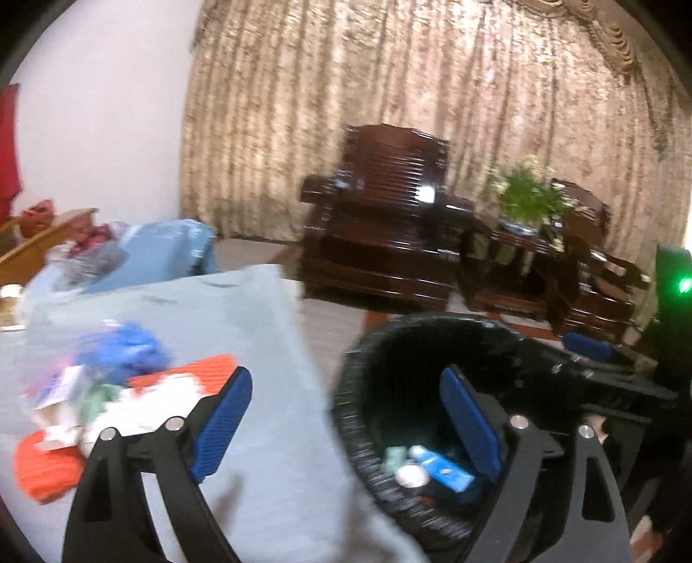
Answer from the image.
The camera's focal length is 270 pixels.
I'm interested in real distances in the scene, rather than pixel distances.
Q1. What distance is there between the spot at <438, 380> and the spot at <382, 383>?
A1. 0.12 metres

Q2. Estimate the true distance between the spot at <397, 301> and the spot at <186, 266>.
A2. 1.07 metres

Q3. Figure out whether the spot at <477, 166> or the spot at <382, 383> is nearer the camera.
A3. The spot at <382, 383>

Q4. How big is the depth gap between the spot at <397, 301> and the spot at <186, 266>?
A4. 0.73 metres

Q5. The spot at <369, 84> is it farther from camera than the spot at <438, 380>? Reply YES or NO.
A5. YES

